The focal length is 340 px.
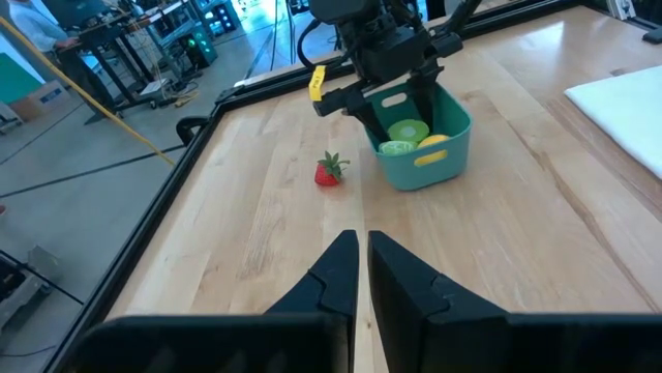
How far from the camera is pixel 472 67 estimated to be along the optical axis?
53.8cm

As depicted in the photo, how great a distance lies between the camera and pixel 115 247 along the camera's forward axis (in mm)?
1944

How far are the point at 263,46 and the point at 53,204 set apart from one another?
2922mm

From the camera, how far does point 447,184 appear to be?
35.8cm

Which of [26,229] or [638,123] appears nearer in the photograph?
[638,123]

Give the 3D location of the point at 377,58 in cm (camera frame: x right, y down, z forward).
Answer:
(4.3, -13.1, 33.3)

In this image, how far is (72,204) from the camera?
8.421 feet

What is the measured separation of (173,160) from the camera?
8.621ft

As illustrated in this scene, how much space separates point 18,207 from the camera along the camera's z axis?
2.868m

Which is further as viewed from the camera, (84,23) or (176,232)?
(84,23)

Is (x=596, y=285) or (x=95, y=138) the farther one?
(x=95, y=138)

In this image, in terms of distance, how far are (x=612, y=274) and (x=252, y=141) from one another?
51.1 cm

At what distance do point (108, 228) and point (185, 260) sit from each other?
214.3cm

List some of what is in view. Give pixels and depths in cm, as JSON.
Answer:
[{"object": "tupperware", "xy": [424, 155], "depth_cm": 33.1}]

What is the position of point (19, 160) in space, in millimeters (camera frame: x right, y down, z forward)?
(-3776, -361, 3985)

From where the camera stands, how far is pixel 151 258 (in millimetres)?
427

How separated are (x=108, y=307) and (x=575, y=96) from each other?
1.943 ft

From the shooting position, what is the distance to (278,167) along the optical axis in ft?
1.623
